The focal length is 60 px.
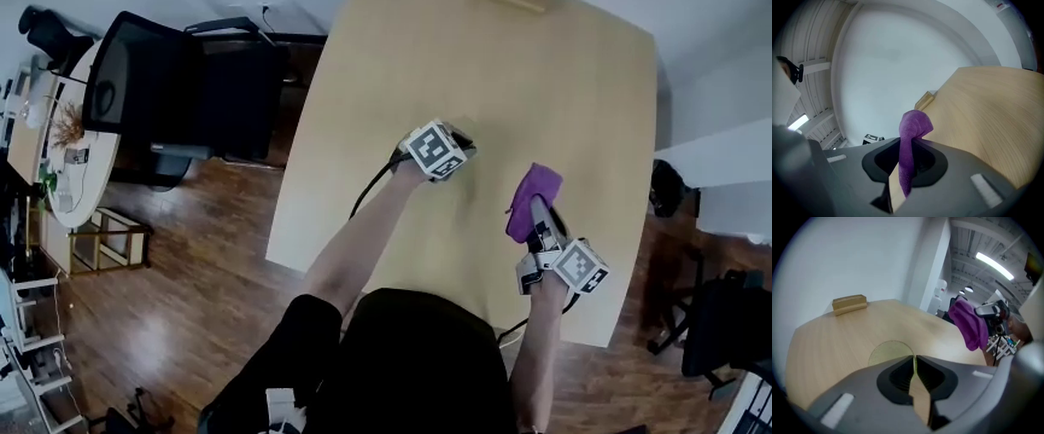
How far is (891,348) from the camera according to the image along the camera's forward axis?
0.398ft

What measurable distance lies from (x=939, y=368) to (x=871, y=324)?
1.083ft

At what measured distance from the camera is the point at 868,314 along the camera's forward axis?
1.186 feet

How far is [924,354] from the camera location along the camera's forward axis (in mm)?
227

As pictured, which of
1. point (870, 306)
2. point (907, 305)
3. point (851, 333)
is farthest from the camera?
point (907, 305)

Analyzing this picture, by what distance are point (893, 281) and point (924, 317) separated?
53.1 cm

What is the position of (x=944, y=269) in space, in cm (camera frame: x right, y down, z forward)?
(123.8, -200.5, 172.0)

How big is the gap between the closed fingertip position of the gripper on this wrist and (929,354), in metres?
0.154

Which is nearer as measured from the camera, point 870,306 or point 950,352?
point 950,352

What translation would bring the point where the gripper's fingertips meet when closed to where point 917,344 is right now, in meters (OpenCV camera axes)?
(0.022, 0.031, 0.152)

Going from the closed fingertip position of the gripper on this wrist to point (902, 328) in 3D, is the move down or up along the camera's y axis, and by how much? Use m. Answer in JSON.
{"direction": "up", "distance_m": 0.034}

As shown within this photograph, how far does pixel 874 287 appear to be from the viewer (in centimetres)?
49.1

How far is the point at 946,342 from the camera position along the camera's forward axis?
1.006 ft

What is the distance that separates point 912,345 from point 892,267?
737 millimetres

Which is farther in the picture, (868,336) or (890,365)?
(868,336)

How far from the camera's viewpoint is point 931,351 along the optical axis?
245mm

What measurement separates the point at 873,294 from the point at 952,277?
13.220ft

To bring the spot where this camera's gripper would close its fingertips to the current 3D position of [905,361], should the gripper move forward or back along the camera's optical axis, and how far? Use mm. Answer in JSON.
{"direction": "back", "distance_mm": 27}

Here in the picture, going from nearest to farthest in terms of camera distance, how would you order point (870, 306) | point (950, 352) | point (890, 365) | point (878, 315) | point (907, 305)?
point (890, 365), point (950, 352), point (878, 315), point (870, 306), point (907, 305)

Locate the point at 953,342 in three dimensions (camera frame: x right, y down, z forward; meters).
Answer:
(0.247, 0.101, 0.316)

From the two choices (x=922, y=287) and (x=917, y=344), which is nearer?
(x=917, y=344)

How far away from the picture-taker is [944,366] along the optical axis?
0.063m

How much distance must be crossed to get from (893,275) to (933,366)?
2.598 feet

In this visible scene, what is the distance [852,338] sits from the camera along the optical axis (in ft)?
0.664

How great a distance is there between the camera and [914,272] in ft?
2.495

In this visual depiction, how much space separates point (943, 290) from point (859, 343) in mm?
1687

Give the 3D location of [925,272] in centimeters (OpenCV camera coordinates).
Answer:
(19.5, -69.8, 70.3)
